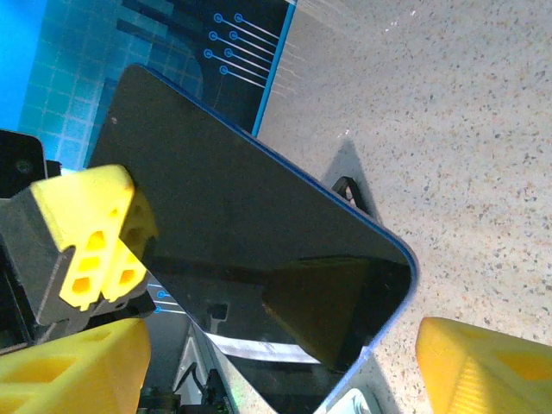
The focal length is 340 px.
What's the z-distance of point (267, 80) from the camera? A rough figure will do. 73 centimeters
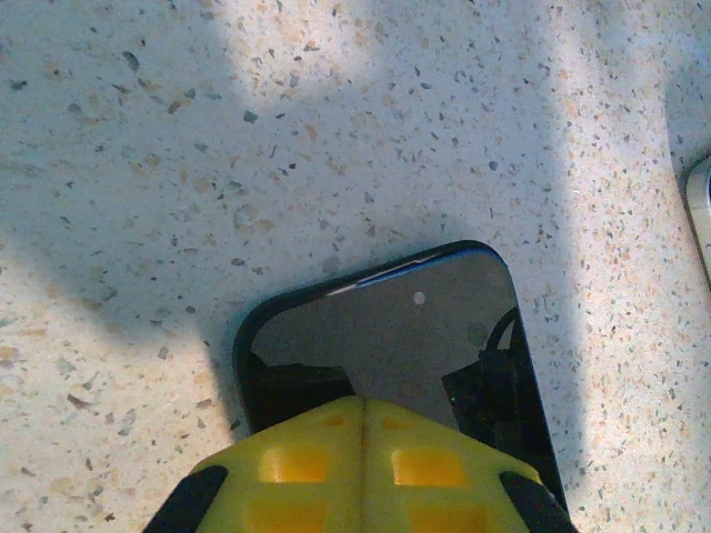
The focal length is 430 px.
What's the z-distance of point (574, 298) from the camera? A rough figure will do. 15 centimeters
